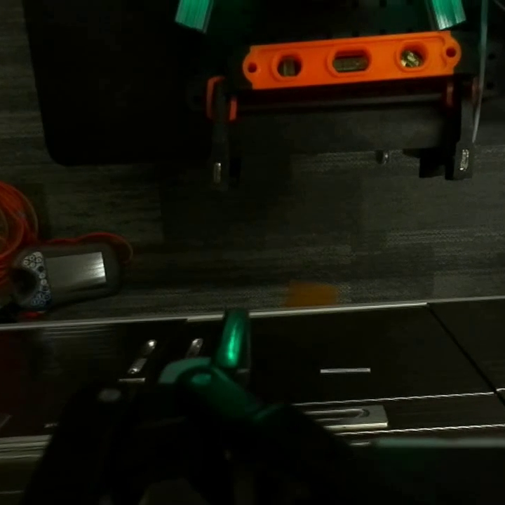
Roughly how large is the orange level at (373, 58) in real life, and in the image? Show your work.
True span ≈ 19.6 cm
Edges: (242, 68), (460, 52)
Apparent span = √((460 − 242)² + (68 − 52)²) = 219 px
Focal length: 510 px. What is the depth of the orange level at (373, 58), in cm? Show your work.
Depth = focal length × true span ÷ apparent span = 510 × 19.6 ÷ 219 = 45.6 cm
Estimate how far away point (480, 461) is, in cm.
9.1
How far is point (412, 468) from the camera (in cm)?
8.8
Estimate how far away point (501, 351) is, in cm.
97.4
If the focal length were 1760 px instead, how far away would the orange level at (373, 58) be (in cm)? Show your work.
Depth = focal length × true span ÷ apparent span = 1760 × 19.6 ÷ 219 = 157.5 cm
